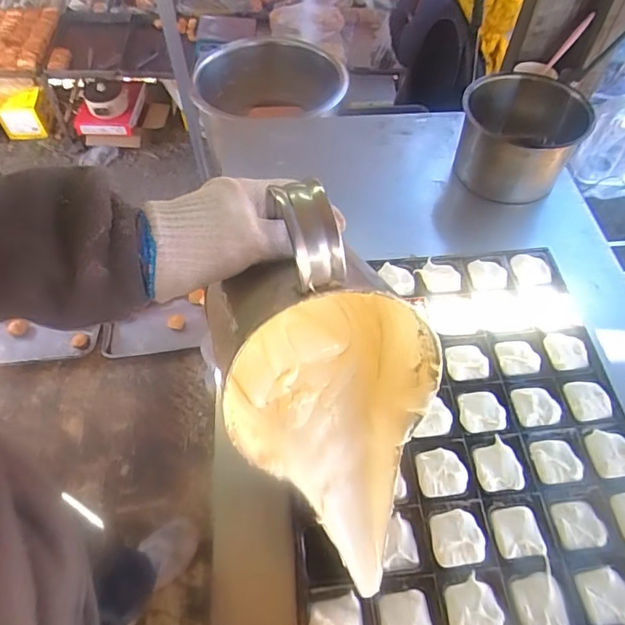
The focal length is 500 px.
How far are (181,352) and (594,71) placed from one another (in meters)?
1.143

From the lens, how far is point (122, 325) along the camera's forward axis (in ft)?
4.690

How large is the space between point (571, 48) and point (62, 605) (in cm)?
103.2

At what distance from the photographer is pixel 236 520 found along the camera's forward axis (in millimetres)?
739

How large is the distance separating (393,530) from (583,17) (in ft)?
2.818

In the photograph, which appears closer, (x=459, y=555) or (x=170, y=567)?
(x=459, y=555)

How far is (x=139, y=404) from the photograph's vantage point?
135.5 cm

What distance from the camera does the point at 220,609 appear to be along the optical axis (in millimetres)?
692

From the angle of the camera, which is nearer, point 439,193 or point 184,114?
point 439,193

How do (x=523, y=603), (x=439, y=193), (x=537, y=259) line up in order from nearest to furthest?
(x=523, y=603) → (x=537, y=259) → (x=439, y=193)

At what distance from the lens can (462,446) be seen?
1.803ft

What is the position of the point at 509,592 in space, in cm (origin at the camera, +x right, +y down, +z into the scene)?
(18.7, 26.6, 47.3)

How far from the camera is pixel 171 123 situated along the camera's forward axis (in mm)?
2656

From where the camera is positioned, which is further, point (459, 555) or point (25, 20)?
point (25, 20)

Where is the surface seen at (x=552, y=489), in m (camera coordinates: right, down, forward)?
(0.255, 0.187, 0.529)

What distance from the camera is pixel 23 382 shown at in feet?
4.345

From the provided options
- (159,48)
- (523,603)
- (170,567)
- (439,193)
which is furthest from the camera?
(159,48)

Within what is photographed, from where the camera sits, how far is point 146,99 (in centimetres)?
254.0

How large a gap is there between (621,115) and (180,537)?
86.81 inches

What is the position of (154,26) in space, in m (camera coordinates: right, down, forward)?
(-0.741, -1.344, 2.342)

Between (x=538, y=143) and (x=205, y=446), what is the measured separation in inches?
41.08

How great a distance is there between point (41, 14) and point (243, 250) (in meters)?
2.643

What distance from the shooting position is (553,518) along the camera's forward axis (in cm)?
51.1
